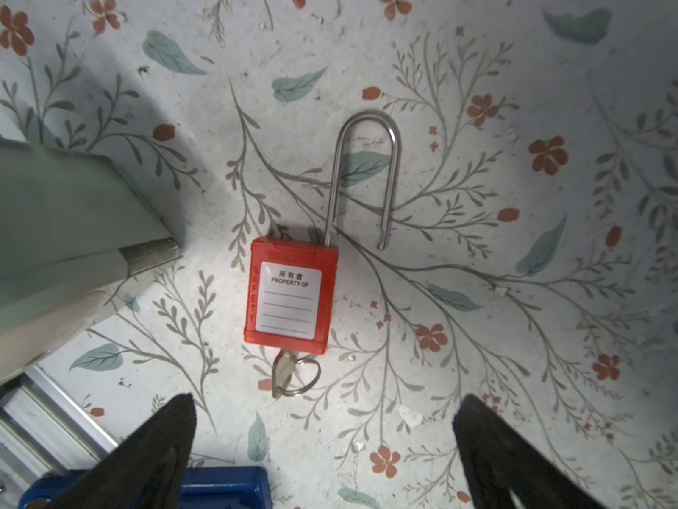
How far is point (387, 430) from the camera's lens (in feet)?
0.528

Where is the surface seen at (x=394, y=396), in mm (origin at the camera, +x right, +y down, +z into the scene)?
(29, 72, 157)

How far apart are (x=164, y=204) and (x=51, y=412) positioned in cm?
14.4

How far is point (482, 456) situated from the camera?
3.32 inches

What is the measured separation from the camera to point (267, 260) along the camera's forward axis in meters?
0.125

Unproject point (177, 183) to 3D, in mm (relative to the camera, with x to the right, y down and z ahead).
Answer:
(-81, -33, 138)

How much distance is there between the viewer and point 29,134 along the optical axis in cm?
13.5

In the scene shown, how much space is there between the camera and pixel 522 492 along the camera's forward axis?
0.244 feet

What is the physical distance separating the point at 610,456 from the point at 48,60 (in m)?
0.341

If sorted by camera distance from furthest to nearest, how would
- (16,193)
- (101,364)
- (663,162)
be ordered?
(101,364)
(663,162)
(16,193)

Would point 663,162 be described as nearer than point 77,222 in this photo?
No

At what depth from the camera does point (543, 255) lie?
0.463 ft

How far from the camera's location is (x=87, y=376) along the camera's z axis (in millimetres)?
159

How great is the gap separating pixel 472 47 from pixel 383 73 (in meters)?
0.039

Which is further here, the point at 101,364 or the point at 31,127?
the point at 101,364

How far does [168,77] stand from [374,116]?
0.099m

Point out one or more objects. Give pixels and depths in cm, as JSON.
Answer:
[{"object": "floral mat", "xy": [440, 272], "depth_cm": 14.4}, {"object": "table", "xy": [551, 66], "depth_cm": 12.6}, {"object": "red padlock", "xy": [290, 299], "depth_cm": 12.9}, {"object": "green bottle", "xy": [22, 246], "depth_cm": 7.7}, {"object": "key", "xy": [284, 374], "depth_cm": 15.3}]

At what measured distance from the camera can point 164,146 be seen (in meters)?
0.135
